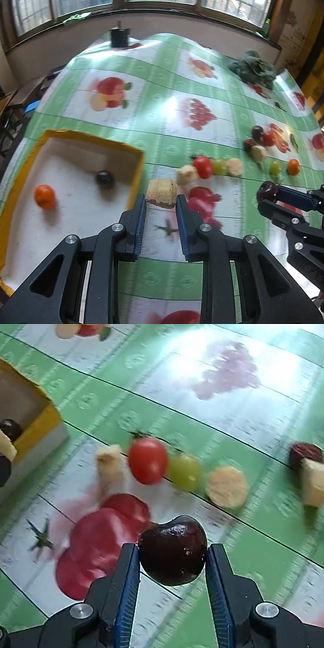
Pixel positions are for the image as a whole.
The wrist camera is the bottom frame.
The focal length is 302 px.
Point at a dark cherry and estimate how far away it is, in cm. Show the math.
Location: (172, 556)
Endpoints: (165, 522), (183, 585)
Apparent size = √((183 − 165)² + (585 − 522)²) = 66 px
True size ≈ 2.7 cm
Depth = focal length × true size / apparent size = 302 × 2.7 / 66 = 12.4 cm
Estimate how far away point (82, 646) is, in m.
0.07
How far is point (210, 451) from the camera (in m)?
0.24
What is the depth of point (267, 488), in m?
0.22
